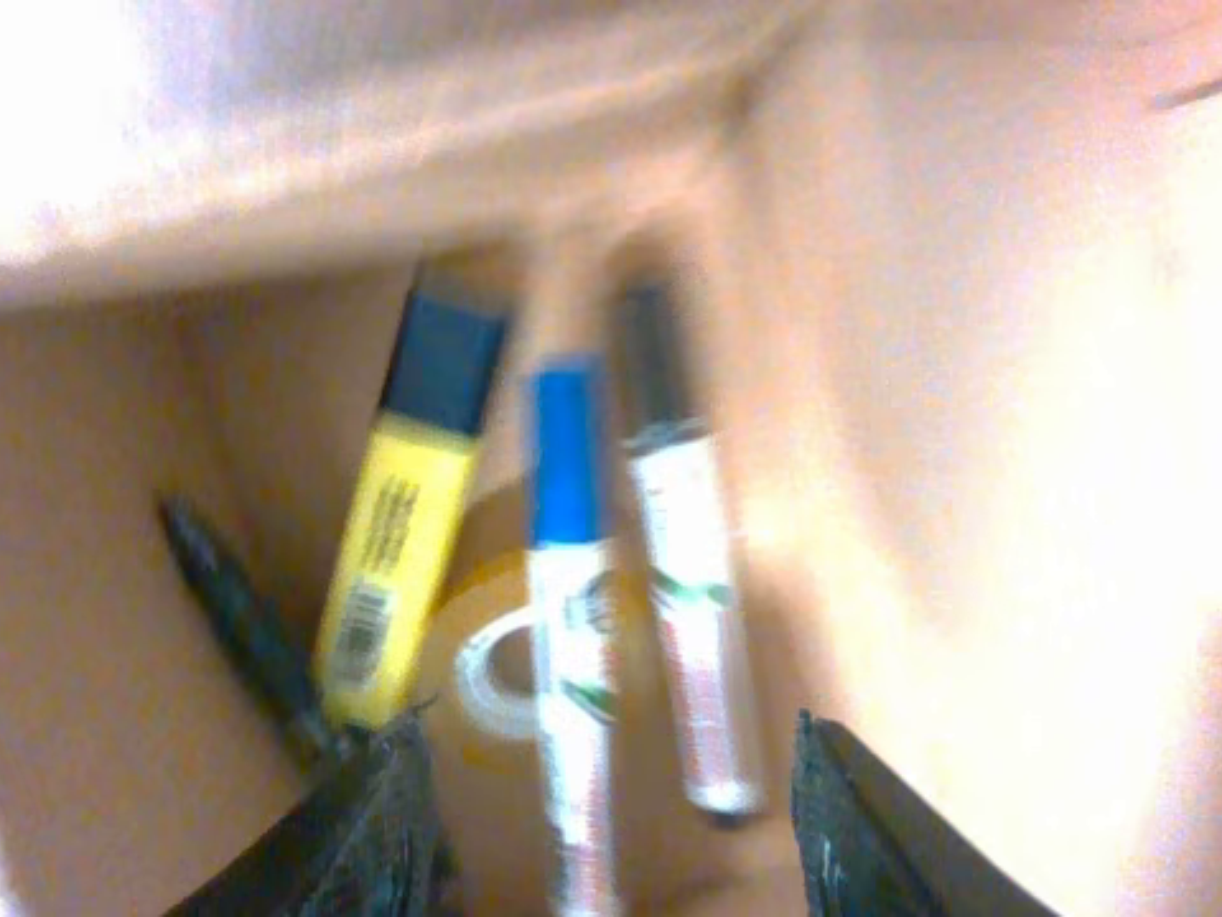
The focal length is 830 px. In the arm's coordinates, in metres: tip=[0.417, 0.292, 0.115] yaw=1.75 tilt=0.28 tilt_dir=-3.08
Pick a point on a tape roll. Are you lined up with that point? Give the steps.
Tape roll: at (495, 668)
Going straight down, the gripper lands at: (606, 539)
Error right in the picture: about -0.028 m
Error up in the picture: about -0.039 m
Picture right, in the arm's axes = (cos(yaw), sin(yaw)) = (cos(1.75), sin(1.75)) = (-0.178, 0.984)
Picture up, in the arm's axes = (-sin(yaw), cos(yaw)) = (-0.984, -0.178)
Move = error right * picture right + error up * picture up = -0.028 * (-0.178, 0.984) + (-0.039) * (-0.984, -0.178) = (0.043, -0.021) m
New position = tip + move = (0.417, 0.292) + (0.043, -0.021) = (0.460, 0.271) m
Distance to move = sqrt(0.043^2 + (-0.021)^2) = 0.048 m
Lined up (within 0.02 m)? 0.048 >= 0.02, so no
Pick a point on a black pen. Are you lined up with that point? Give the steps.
Black pen: at (240, 625)
Going straight down, the gripper lands at: (606, 539)
Error right in the picture: about -0.085 m
Error up in the picture: about -0.020 m
Picture right, in the arm's axes = (cos(yaw), sin(yaw)) = (cos(1.75), sin(1.75)) = (-0.178, 0.984)
Picture up, in the arm's axes = (-sin(yaw), cos(yaw)) = (-0.984, -0.178)
Move = error right * picture right + error up * picture up = -0.085 * (-0.178, 0.984) + (-0.020) * (-0.984, -0.178) = (0.035, -0.080) m
New position = tip + move = (0.417, 0.292) + (0.035, -0.080) = (0.452, 0.212) m
Distance to move = sqrt(0.035^2 + (-0.080)^2) = 0.087 m
Lined up (within 0.02 m)? 0.087 >= 0.02, so no
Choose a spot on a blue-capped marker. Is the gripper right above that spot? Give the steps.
Blue-capped marker: at (568, 640)
Going straight down, the gripper lands at: (606, 539)
Error right in the picture: about -0.009 m
Error up in the picture: about -0.023 m
Picture right, in the arm's axes = (cos(yaw), sin(yaw)) = (cos(1.75), sin(1.75)) = (-0.178, 0.984)
Picture up, in the arm's axes = (-sin(yaw), cos(yaw)) = (-0.984, -0.178)
Move = error right * picture right + error up * picture up = -0.009 * (-0.178, 0.984) + (-0.023) * (-0.984, -0.178) = (0.024, -0.005) m
New position = tip + move = (0.417, 0.292) + (0.024, -0.005) = (0.441, 0.287) m
Distance to move = sqrt(0.024^2 + (-0.005)^2) = 0.025 m
Lined up (within 0.02 m)? 0.025 >= 0.02, so no
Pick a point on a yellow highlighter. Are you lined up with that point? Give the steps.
Yellow highlighter: at (403, 520)
Going straight down, the gripper lands at: (606, 539)
Error right in the picture: about -0.049 m
Error up in the picture: about 0.003 m
Picture right, in the arm's axes = (cos(yaw), sin(yaw)) = (cos(1.75), sin(1.75)) = (-0.178, 0.984)
Picture up, in the arm's axes = (-sin(yaw), cos(yaw)) = (-0.984, -0.178)
Move = error right * picture right + error up * picture up = -0.049 * (-0.178, 0.984) + 0.003 * (-0.984, -0.178) = (0.006, -0.049) m
New position = tip + move = (0.417, 0.292) + (0.006, -0.049) = (0.423, 0.243) m
Distance to move = sqrt(0.006^2 + (-0.049)^2) = 0.049 m
Lined up (within 0.02 m)? 0.049 >= 0.02, so no
